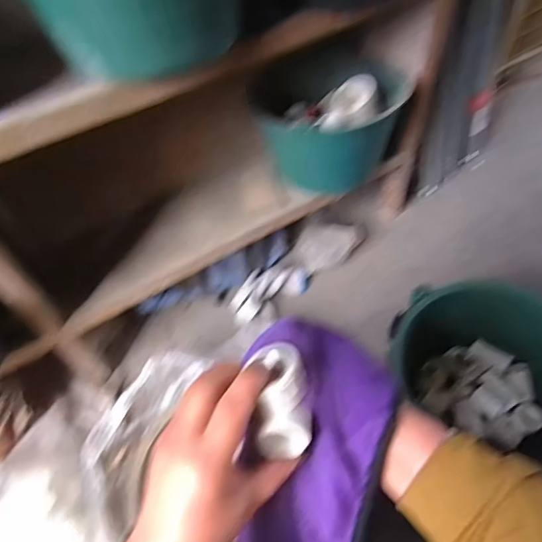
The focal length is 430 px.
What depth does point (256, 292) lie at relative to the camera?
2.926 ft

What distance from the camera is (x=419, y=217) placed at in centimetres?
98.5

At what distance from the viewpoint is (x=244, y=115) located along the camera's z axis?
815 mm

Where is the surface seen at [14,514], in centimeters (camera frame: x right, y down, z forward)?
(-38.3, 36.4, 64.0)

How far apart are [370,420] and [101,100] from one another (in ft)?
1.359

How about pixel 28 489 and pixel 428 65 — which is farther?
pixel 428 65

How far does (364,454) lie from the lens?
288mm

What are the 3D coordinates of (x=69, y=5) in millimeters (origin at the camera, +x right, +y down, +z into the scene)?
(-188, -248, 400)

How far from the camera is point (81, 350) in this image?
0.752 m

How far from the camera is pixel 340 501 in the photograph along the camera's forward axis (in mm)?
291

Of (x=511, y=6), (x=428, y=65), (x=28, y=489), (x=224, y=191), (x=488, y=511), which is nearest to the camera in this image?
(x=488, y=511)

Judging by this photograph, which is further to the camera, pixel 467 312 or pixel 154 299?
pixel 154 299

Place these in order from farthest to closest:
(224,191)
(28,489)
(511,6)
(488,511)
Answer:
(511,6)
(224,191)
(28,489)
(488,511)

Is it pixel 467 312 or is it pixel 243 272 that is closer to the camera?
pixel 467 312

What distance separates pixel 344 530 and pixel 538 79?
1545 millimetres

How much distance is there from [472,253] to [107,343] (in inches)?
30.91

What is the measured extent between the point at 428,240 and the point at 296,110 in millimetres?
435

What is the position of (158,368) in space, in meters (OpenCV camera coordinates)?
(-0.200, 0.174, 0.763)

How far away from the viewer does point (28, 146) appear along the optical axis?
1.515 feet

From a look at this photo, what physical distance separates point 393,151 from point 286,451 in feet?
2.365

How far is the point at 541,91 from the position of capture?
4.450 ft

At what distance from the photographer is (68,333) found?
687 millimetres

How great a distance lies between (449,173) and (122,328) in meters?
0.883
